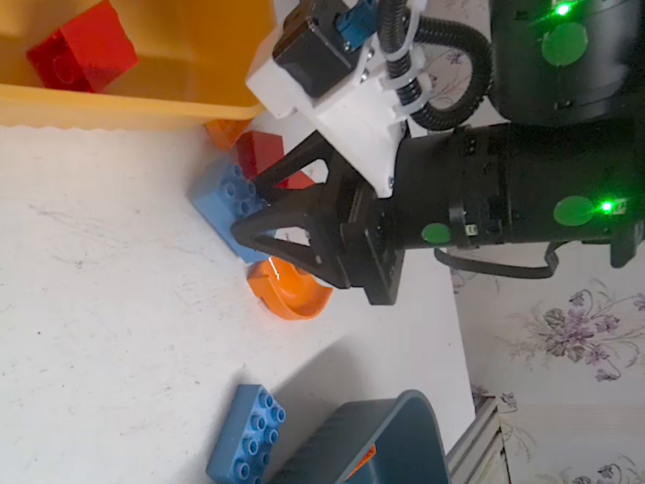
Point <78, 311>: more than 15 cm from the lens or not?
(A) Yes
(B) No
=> A
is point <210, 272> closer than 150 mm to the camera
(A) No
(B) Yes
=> A
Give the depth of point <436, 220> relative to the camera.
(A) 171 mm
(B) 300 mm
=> B
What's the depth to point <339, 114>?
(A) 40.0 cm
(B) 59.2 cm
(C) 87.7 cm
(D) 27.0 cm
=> D
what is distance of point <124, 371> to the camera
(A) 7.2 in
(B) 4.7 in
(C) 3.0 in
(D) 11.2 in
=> D
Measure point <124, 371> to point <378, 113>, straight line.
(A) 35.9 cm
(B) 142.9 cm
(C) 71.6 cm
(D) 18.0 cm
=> D
